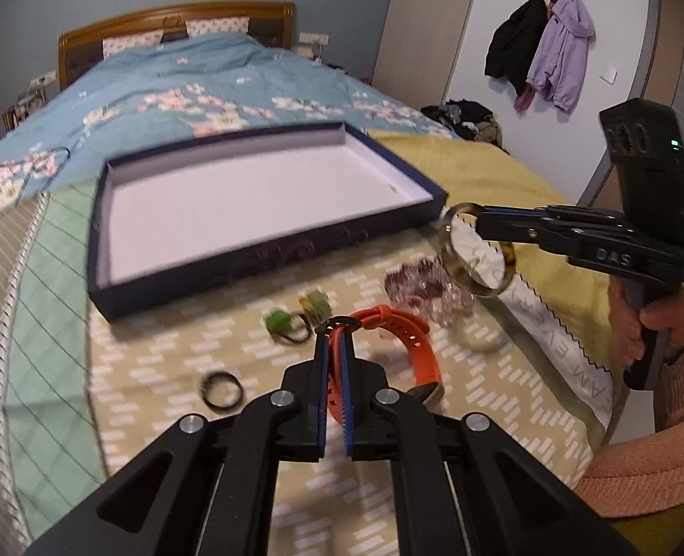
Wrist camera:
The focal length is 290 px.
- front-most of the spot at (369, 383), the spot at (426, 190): The spot at (369, 383).
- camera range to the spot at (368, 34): 1.923 m.
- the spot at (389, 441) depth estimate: 0.067 m.
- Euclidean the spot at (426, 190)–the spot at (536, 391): 0.213 m.
